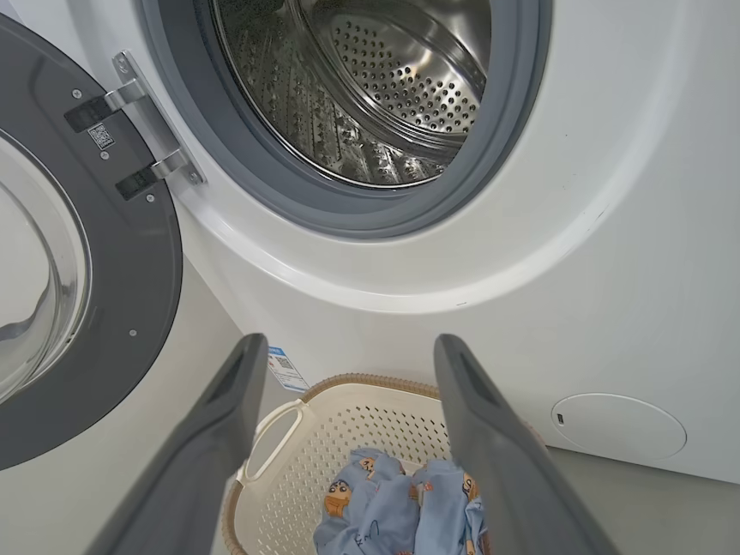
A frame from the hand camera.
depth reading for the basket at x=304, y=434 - 18.0 inches.
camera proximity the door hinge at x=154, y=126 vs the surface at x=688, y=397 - The surface at x=688, y=397.
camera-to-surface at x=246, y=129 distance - 15.3 inches.
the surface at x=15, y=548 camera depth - 22.3 inches.
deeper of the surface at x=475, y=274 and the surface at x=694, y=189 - The surface at x=475, y=274.
